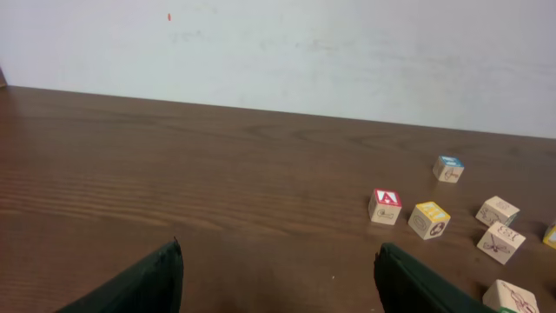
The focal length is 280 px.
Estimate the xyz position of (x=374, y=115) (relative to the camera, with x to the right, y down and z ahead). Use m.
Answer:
(0.205, -0.091, 0.610)

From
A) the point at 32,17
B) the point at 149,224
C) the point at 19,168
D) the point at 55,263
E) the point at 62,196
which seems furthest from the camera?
the point at 32,17

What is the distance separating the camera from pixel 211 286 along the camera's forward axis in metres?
0.26

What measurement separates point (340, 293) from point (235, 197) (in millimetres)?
169

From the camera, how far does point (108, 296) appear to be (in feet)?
0.19

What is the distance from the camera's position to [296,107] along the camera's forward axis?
603 mm

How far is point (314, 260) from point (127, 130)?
1.256ft

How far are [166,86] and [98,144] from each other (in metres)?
0.20

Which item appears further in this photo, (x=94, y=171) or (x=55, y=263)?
(x=94, y=171)

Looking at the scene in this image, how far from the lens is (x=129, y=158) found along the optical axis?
0.41 meters

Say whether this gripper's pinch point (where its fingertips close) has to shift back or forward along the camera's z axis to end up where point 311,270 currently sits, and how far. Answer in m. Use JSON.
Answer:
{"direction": "forward", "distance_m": 0.190}

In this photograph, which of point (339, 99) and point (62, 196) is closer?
point (62, 196)

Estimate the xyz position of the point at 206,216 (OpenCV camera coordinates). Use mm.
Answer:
(-87, 70, 331)

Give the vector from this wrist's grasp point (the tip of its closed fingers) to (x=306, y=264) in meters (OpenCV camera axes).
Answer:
(0.028, 0.077, 0.195)

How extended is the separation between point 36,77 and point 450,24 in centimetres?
83.3

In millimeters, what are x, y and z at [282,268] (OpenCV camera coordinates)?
(3, 111, 283)

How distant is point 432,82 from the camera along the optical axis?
0.57 meters

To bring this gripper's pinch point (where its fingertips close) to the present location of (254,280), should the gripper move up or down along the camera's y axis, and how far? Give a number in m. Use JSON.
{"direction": "down", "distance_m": 0.084}

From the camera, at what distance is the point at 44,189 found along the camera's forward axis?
342 millimetres

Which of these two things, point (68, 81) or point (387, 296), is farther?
point (68, 81)

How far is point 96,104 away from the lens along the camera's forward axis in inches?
21.75

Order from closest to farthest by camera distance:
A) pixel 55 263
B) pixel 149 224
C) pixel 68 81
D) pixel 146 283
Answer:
pixel 146 283 → pixel 55 263 → pixel 149 224 → pixel 68 81

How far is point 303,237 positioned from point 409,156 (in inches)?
11.35

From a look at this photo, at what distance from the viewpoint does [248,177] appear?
1.321 feet

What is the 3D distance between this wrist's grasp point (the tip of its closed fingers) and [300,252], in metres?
0.22

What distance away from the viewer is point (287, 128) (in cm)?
54.6

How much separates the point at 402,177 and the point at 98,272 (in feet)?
1.35
